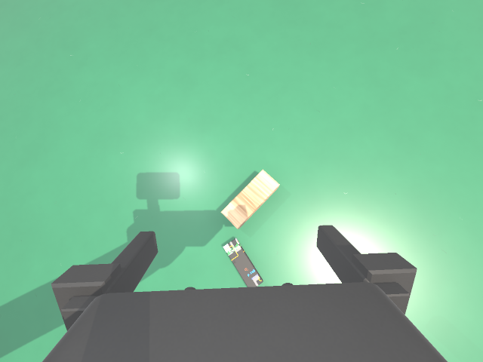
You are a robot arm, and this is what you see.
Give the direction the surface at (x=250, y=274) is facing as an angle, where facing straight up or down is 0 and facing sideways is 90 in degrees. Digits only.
0
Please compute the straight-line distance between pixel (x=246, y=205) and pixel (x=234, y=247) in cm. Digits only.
6.0
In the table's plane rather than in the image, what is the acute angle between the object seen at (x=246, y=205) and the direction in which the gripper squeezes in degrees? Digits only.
43
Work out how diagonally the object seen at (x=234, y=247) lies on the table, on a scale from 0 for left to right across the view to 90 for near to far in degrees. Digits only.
56
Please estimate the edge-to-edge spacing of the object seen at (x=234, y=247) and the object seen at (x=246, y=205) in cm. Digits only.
1.3
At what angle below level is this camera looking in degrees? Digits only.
76
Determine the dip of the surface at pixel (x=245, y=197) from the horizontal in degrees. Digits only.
0
